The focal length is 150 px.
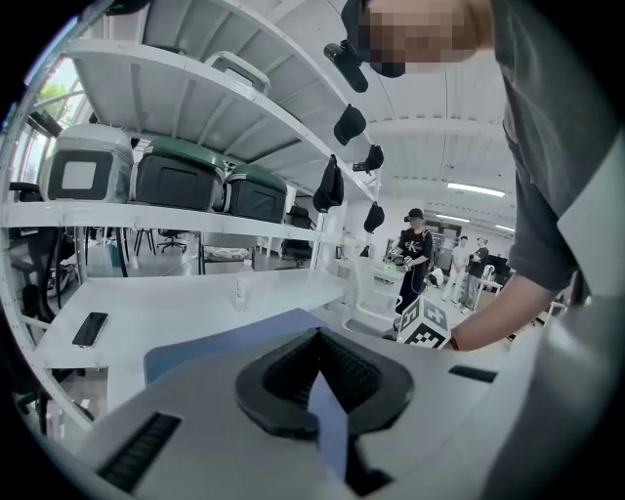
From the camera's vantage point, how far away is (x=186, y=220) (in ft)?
0.957

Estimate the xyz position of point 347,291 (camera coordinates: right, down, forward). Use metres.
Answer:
(0.271, 0.310, 1.186)

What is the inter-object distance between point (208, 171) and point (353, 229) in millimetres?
4274

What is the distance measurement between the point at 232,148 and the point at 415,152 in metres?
2.890

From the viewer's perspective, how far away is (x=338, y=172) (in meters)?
0.643

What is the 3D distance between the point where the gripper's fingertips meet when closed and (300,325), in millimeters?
508

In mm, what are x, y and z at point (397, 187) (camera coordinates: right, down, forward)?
(2283, -1812, 3533)

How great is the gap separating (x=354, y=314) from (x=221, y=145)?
147.8cm

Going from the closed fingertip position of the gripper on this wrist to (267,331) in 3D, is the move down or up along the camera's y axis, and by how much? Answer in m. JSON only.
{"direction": "down", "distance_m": 0.226}

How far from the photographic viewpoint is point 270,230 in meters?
0.501

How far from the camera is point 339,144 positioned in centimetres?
109.3

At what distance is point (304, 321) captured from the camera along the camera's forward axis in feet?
1.935

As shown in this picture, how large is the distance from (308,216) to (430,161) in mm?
2587

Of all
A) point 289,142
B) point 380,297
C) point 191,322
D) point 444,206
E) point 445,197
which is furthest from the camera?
point 444,206

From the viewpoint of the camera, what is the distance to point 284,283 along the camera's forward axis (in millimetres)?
1019

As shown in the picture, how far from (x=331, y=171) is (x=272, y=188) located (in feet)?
0.928

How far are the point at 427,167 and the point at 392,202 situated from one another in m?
1.845

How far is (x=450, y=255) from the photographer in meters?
4.032

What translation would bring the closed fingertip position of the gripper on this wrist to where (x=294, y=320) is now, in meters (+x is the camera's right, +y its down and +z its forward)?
(-0.091, 0.225, 0.473)

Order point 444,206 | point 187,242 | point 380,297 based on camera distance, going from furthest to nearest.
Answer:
point 444,206 > point 187,242 > point 380,297

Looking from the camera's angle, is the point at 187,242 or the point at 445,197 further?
the point at 445,197

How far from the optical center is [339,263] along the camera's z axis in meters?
1.739

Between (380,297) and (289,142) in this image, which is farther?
(380,297)

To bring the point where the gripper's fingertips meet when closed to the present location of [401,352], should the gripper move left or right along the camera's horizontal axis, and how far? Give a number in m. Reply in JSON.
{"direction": "right", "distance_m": 0.037}

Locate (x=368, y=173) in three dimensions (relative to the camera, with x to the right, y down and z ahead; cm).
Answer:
(43.0, -64.3, 105.0)

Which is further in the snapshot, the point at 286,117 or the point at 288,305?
the point at 288,305

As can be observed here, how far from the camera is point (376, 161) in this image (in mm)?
953
